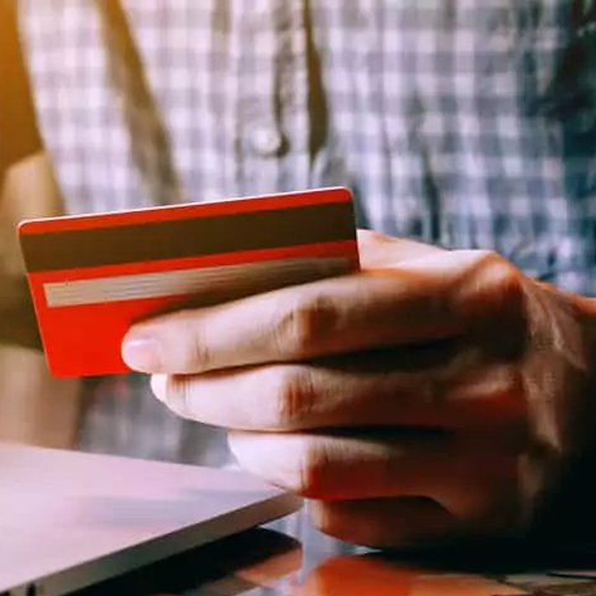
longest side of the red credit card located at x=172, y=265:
8.3 cm
